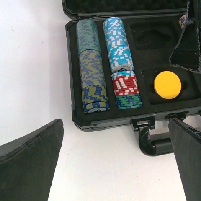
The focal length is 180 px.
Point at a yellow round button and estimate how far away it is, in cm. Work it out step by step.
Location: (167, 84)
Endpoints: (157, 74), (177, 95)
Apparent span = √((177 − 157)² + (95 − 74)²) = 29 px
Real span ≈ 4.9 cm
Depth = focal length × real span / apparent span = 180 × 4.9 / 29 = 30.4 cm
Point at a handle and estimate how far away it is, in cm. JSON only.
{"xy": [153, 144], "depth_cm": 29.0}
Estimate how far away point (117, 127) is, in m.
0.305
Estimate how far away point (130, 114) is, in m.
0.274
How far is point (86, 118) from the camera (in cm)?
26.7
